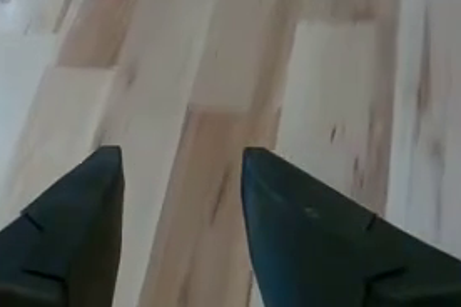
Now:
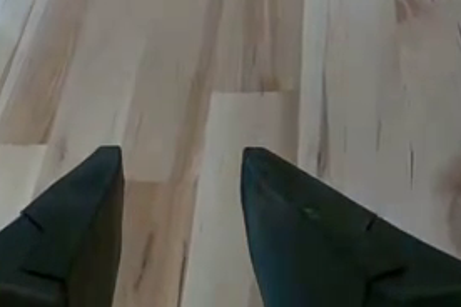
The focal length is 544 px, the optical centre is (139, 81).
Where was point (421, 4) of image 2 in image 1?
out of view
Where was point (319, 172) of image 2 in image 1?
[419, 112]
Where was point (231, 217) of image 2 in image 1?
[317, 152]
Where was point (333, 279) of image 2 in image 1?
on the gripper
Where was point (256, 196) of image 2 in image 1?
on the gripper
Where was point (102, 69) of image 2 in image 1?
out of view
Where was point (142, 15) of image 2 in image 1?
out of view
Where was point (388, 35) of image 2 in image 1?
out of view
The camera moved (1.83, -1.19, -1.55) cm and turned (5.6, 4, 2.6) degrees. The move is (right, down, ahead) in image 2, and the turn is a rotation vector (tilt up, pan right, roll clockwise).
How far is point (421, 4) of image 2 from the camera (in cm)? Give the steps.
In image 1: out of view, so can't triangulate
Depth by eye ≈ 26.2 cm
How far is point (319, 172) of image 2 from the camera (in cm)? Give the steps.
In image 1: (419, 112)
Lens distortion: small
Corrected for the turn = (419, 112) rotated by (-5.6, -4, -2.6) degrees = (377, 152)
Parallax in x = 377 − 319 = 58 px
Pixels from centre = 377 − 139 = 238 px
Depth = (focal length × move right − pixels from centre × move ahead) ÷ parallax = (544 × 1.83 − 238 × (-1.55)) ÷ 58 = (995.52 − (-368.9)) ÷ 58 = 1364.42 ÷ 58 = 23.5 cm
